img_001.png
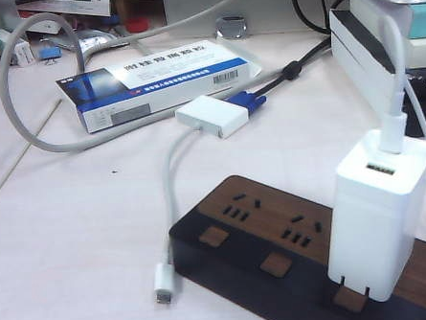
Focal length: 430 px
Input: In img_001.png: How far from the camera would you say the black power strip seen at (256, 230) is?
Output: about 25.4 cm
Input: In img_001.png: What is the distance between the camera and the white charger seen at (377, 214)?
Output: about 17.8 cm
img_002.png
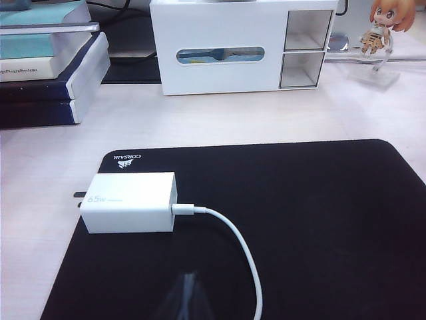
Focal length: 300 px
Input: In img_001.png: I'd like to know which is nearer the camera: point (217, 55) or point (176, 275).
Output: point (176, 275)
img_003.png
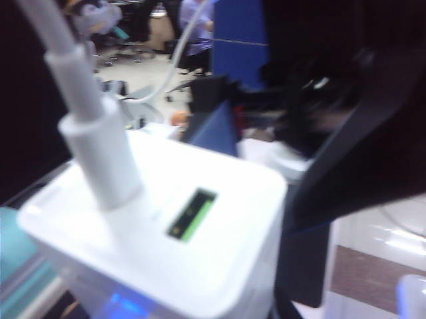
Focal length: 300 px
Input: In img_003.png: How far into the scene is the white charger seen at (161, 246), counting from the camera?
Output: about 5.1 cm
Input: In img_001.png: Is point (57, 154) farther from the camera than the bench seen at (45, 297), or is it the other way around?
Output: point (57, 154)
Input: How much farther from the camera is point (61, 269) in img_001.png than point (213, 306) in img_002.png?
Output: 9.0 cm
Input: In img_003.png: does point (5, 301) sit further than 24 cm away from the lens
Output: yep
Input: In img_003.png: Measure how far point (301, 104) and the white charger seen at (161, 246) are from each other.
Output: about 12.8 cm
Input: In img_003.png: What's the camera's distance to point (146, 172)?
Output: about 6.3 cm
